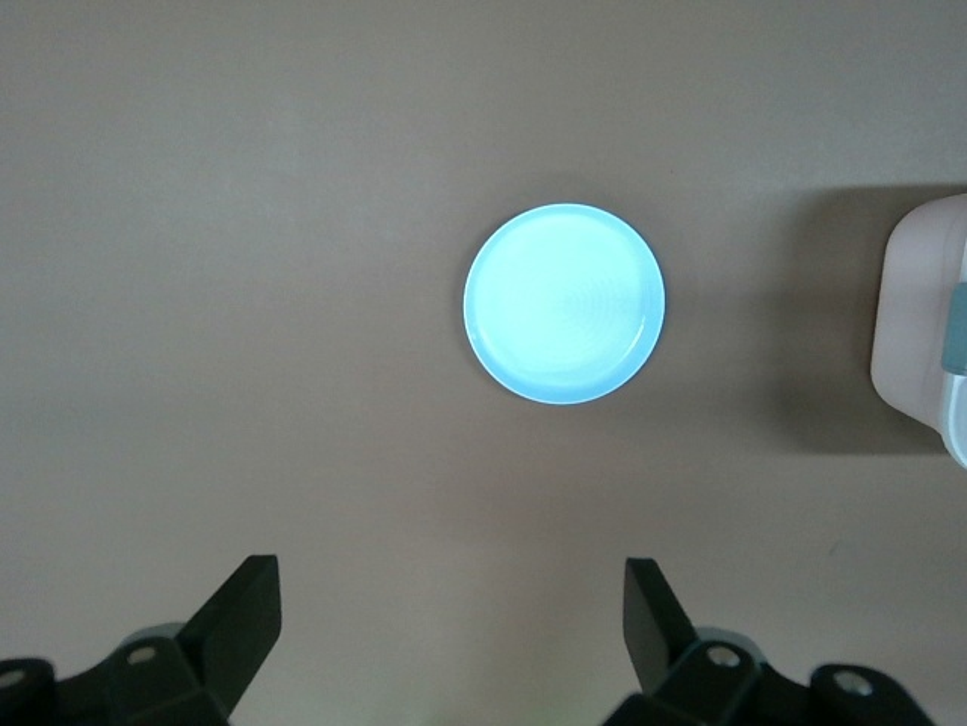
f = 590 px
Query: Horizontally speaking, is the blue plate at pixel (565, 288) right of the tool tip?
Result: yes
Query: How far should the fingers shift up or down, in the wrist frame, to be in line with the blue plate? (in millimetres) Tell me briefly.
Result: Estimate: 104 mm up.
Query: How far does the hand need to go straight ahead to be even with the blue plate? (in millimetres) Tell me briefly.
Result: 400 mm.
